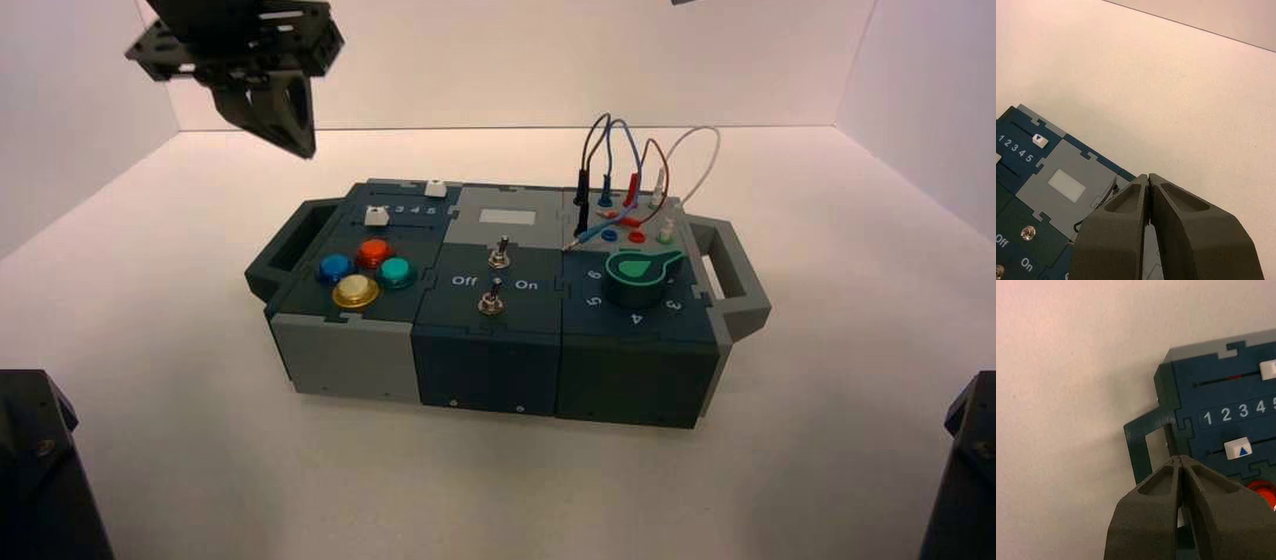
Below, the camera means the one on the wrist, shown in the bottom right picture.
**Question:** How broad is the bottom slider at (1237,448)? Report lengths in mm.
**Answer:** 14 mm or so.

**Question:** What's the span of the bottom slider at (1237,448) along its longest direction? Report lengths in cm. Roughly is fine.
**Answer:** My estimate is 2 cm.

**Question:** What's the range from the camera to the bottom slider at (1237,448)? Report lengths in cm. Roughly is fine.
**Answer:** Its depth is about 20 cm.

